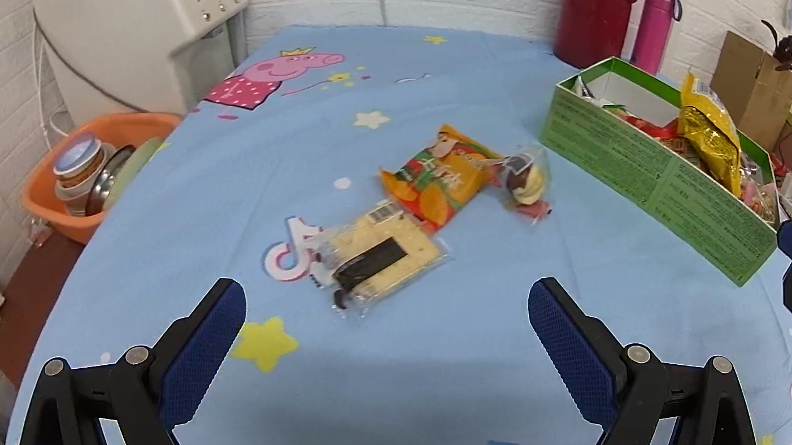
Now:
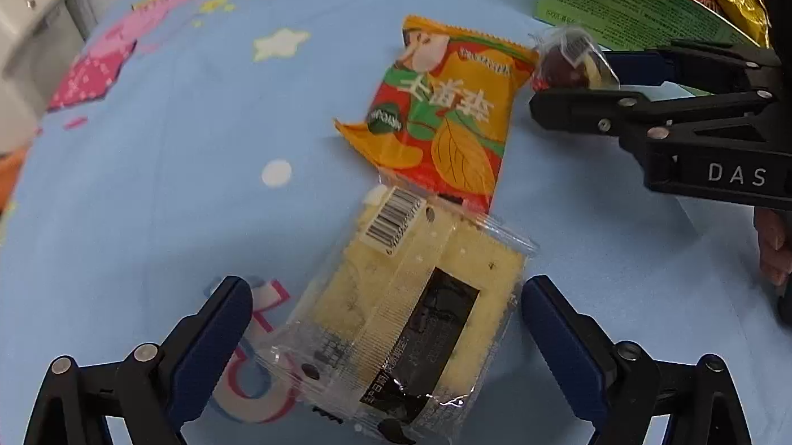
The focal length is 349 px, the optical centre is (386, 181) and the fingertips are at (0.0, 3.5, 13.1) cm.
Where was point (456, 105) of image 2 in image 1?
[441, 177]
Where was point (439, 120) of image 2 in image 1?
[430, 182]
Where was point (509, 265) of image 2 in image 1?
[430, 253]
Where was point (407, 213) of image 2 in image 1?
[391, 213]
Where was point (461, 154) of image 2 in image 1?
[433, 201]
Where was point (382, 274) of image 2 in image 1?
[367, 231]
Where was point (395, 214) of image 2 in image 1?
[385, 212]
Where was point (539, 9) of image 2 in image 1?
[543, 135]
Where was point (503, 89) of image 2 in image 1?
[473, 176]
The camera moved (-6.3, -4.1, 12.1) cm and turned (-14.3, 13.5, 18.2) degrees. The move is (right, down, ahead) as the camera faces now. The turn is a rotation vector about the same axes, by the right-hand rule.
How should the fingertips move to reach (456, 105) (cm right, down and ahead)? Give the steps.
Same point in image 1: (441, 177)
Lens distortion: small
Without the rotation = (441, 177) rotated by (14.3, -13.5, -18.2) degrees = (341, 85)
Disparity in x = 341 − 456 = -115 px
Pixels from centre = 341 − 386 = -45 px
Depth = (focal length × move right − pixels from centre × move ahead) ÷ disparity = (349 × (-6.3) − (-45) × 12.1) ÷ (-115) = (-2198.7 − (-544.5)) ÷ (-115) = -1654.2 ÷ (-115) = 14.4 cm
Right of the camera = (x − centre x) × depth ÷ focal length = (456 − 386) × 14.4 ÷ 349 = 2.9 cm
Down from the camera = (y − centre y) × depth ÷ focal length = (105 − 181) × 14.4 ÷ 349 = -3.1 cm
Offset = (right, down, depth) − fingertips = (2.9, -3.1, 14.4) − (0.0, 3.5, 13.1) = (2.9, -6.6, 1.3) cm
Is that point where the fingertips would close? no
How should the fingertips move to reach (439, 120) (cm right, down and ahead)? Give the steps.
Same point in image 1: (430, 182)
Lens distortion: small
Without the rotation = (430, 182) rotated by (14.3, -13.5, -18.2) degrees = (332, 93)
Disparity in x = 332 − 439 = -107 px
Pixels from centre = 332 − 386 = -54 px
Depth = (focal length × move right − pixels from centre × move ahead) ÷ disparity = (349 × (-6.3) − (-54) × 12.1) ÷ (-107) = (-2198.7 − (-653.4)) ÷ (-107) = -1545.3 ÷ (-107) = 14.4 cm
Right of the camera = (x − centre x) × depth ÷ focal length = (439 − 386) × 14.4 ÷ 349 = 2.2 cm
Down from the camera = (y − centre y) × depth ÷ focal length = (120 − 181) × 14.4 ÷ 349 = -2.5 cm
Offset = (right, down, depth) − fingertips = (2.2, -2.5, 14.4) − (0.0, 3.5, 13.1) = (2.2, -6.0, 1.3) cm
Is that point where the fingertips would close? no
